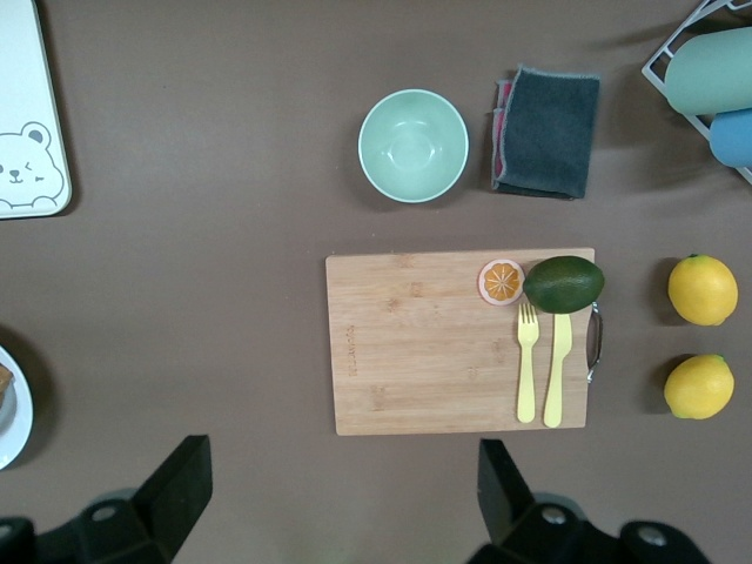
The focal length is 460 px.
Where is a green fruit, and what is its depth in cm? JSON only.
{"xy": [562, 284], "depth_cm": 49.9}
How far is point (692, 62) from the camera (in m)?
0.452
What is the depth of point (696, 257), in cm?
53.4
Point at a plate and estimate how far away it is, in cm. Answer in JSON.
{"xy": [17, 411], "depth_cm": 58.9}
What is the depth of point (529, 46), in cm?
52.3
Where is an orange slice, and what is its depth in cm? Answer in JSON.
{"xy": [502, 276], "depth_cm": 55.2}
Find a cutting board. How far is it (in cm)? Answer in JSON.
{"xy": [427, 355], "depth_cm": 57.7}
